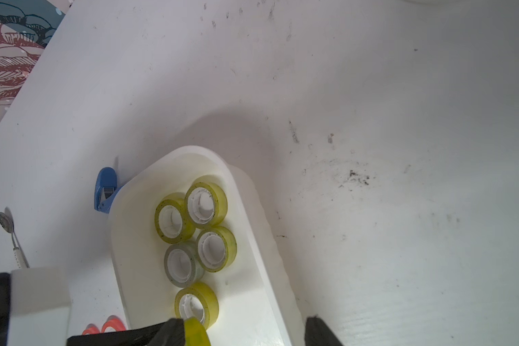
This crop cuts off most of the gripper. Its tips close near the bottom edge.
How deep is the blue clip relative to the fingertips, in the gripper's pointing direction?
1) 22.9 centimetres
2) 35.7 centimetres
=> 1
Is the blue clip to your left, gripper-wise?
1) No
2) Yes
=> 2
